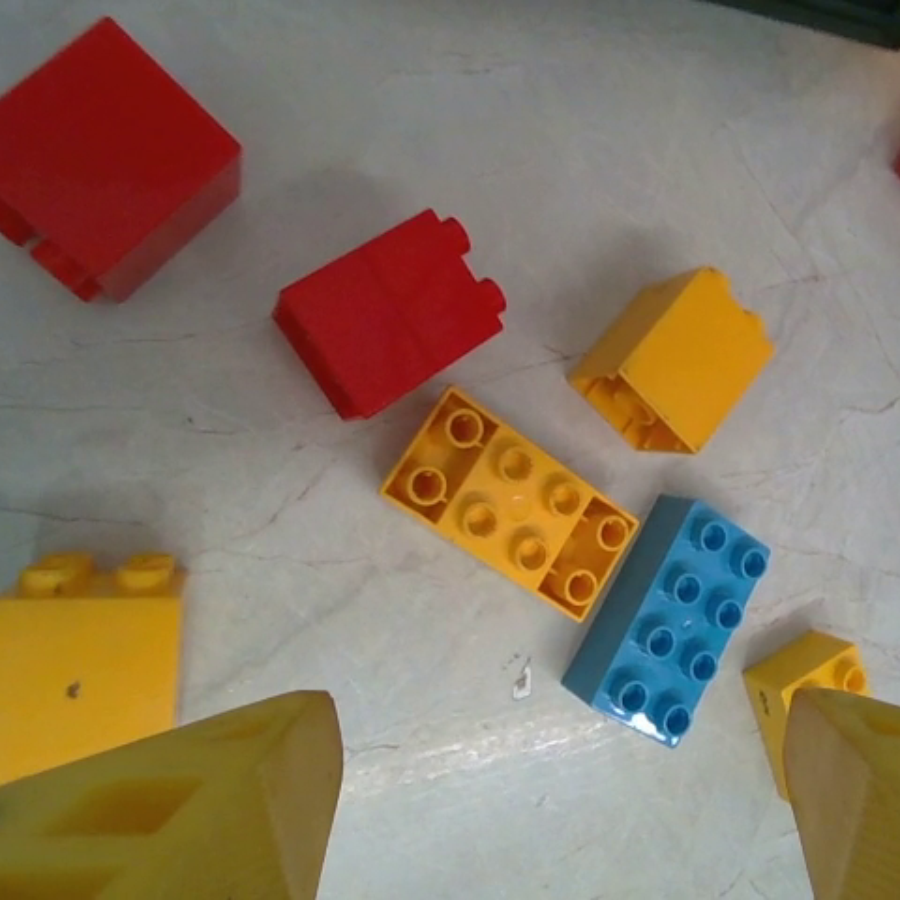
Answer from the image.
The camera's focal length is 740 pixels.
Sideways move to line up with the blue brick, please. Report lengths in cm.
3.1 cm right, more or less.
